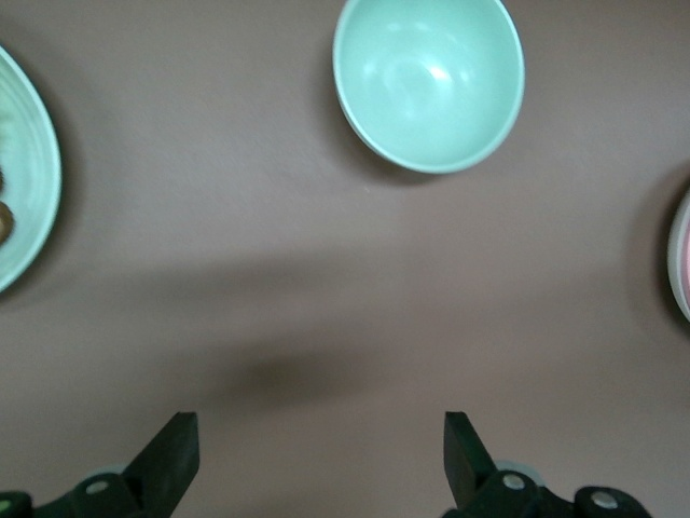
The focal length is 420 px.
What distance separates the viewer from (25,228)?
0.880ft

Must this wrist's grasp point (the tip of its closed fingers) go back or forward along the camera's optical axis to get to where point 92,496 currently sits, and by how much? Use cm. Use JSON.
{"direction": "back", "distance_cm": 6.5}

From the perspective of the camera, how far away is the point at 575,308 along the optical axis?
382 mm

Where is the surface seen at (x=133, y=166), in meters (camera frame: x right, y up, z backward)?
(-0.148, 0.067, -0.286)

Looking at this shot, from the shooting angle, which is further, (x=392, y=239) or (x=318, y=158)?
(x=392, y=239)

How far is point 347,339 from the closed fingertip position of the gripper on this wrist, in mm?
171

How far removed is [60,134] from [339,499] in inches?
13.54

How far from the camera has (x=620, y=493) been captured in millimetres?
96

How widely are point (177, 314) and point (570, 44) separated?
1.273 feet

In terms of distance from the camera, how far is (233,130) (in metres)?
0.30

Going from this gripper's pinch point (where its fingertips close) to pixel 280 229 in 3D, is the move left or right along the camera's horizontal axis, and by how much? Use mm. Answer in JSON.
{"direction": "left", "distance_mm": 40}

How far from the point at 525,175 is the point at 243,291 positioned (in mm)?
253

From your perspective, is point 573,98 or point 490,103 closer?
point 490,103

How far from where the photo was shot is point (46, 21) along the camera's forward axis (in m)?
0.27

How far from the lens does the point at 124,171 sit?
11.22 inches

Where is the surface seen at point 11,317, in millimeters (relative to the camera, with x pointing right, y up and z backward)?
(-227, -36, -279)

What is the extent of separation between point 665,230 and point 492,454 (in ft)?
0.88

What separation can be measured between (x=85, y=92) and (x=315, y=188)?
0.17 metres

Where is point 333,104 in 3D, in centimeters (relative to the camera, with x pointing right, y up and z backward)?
(-1.1, 11.9, -31.2)

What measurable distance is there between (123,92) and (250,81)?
0.09 metres

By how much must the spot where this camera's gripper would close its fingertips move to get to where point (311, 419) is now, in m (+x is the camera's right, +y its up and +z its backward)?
(-0.020, -0.062, -0.170)

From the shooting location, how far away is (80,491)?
0.334ft

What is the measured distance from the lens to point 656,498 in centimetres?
42.9

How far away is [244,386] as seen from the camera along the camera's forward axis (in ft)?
1.05

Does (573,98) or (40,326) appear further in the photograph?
(573,98)
